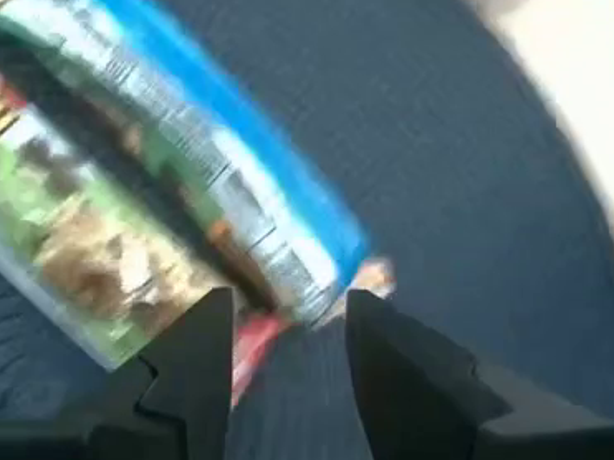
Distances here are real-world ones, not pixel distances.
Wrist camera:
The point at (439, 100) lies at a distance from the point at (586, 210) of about 63 millimeters.
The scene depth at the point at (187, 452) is 60 millimeters.
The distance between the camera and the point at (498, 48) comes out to 195 millimeters.
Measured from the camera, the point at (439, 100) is 181 millimeters away.
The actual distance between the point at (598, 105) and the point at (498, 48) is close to 44 millimeters.
